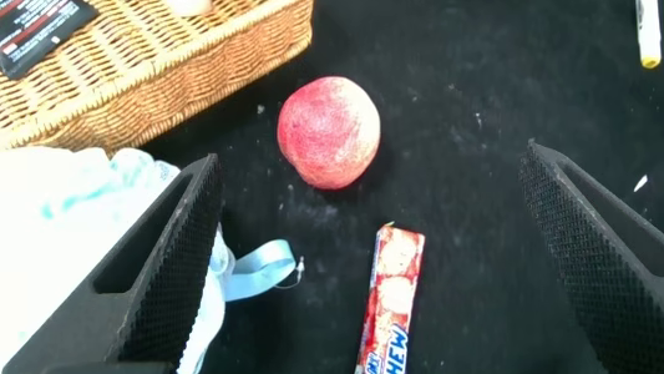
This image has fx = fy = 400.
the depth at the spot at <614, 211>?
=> about 8.9 cm
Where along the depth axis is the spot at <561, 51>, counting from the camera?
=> about 37.4 cm
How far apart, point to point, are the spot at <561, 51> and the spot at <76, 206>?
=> about 40.8 cm
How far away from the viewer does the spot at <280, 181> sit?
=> about 28.6 cm
